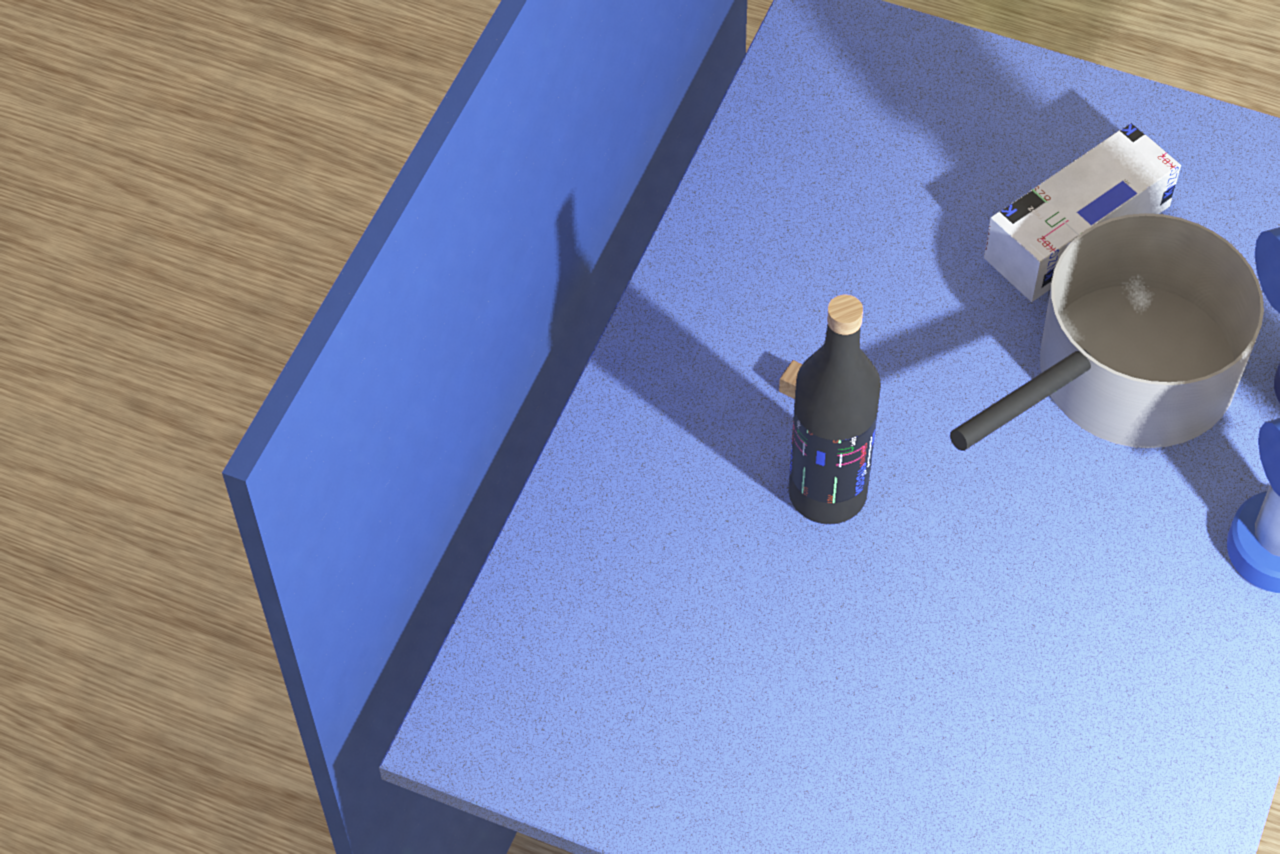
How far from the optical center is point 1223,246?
2.387m

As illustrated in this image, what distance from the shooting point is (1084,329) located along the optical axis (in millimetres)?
2464

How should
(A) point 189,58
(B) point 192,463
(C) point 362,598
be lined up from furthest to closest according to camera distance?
(A) point 189,58
(B) point 192,463
(C) point 362,598

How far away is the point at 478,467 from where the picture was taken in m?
2.396

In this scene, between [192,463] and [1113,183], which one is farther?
[192,463]

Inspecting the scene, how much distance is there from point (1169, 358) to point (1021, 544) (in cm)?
26.4

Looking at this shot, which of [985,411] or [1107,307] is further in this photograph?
[1107,307]

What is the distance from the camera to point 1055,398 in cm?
241.6

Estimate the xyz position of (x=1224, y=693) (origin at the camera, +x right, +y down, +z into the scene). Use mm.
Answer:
(531, 242, 2250)

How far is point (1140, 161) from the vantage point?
98.21 inches

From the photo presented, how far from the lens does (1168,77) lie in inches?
146.82

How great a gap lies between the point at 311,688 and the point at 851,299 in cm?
57.2

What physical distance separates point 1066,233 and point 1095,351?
0.120 meters

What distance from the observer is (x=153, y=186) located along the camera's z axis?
3.645 metres

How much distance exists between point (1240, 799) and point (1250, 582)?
0.220 meters

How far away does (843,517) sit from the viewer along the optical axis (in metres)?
2.345

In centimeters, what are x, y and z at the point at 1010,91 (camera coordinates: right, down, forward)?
(39.4, -35.7, 263.5)
